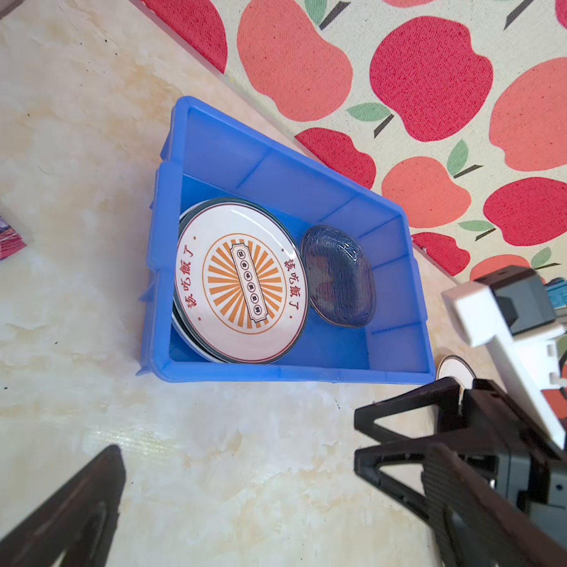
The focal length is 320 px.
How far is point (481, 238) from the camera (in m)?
0.688
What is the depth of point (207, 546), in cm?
29.1
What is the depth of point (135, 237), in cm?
33.4
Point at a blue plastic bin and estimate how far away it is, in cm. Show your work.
Position in the image: (220, 160)
Endpoints: (286, 380), (288, 149)
Apparent span = √((288 - 286)² + (380 - 149)²) = 231 px
Physical span ≈ 23.9 cm
Depth = focal length × physical span / apparent span = 320 × 23.9 / 231 = 33.1 cm
